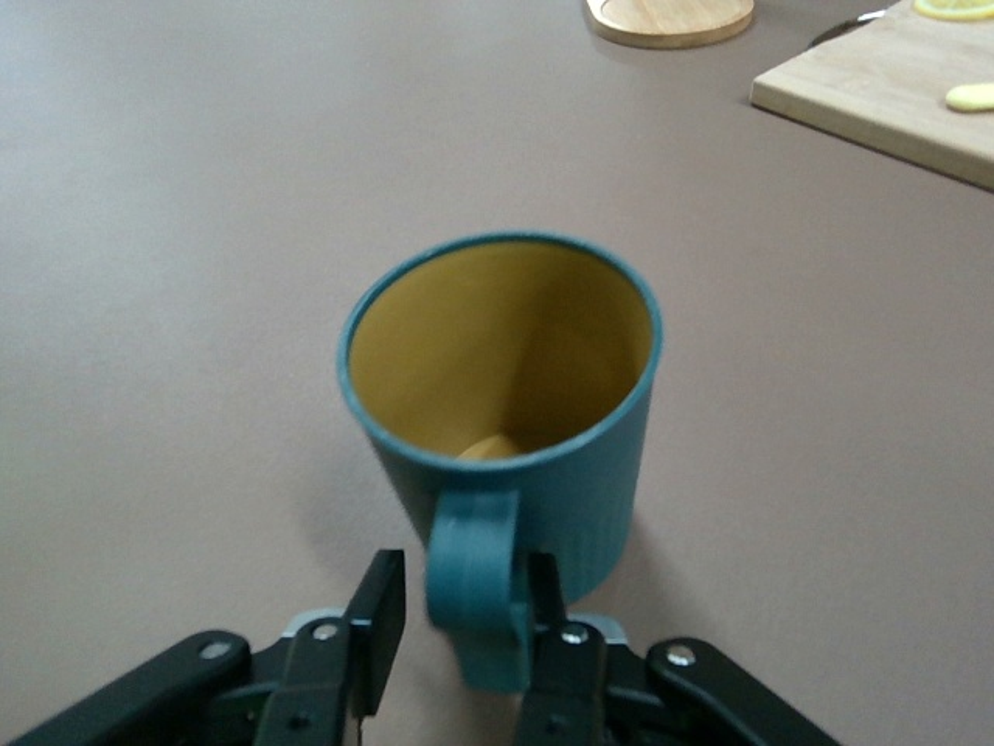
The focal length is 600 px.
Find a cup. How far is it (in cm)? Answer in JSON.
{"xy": [499, 358], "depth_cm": 20.9}
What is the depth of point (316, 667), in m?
0.104
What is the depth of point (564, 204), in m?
0.355
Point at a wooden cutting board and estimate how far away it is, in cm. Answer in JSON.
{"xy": [875, 84], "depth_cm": 37.8}
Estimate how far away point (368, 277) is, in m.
0.328
